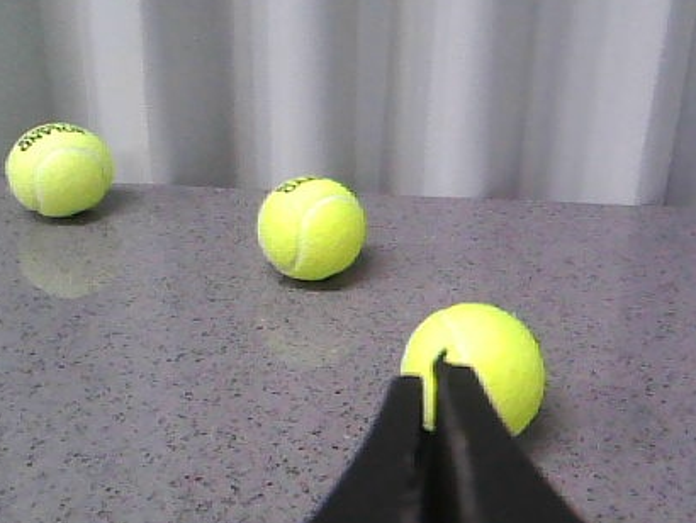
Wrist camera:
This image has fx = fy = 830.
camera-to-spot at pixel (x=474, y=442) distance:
92 mm
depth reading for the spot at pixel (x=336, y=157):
701 mm
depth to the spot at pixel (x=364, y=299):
528 mm
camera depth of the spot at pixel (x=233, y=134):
717 mm
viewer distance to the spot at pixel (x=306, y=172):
699 mm
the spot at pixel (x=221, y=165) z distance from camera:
727 mm
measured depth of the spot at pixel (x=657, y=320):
512 mm
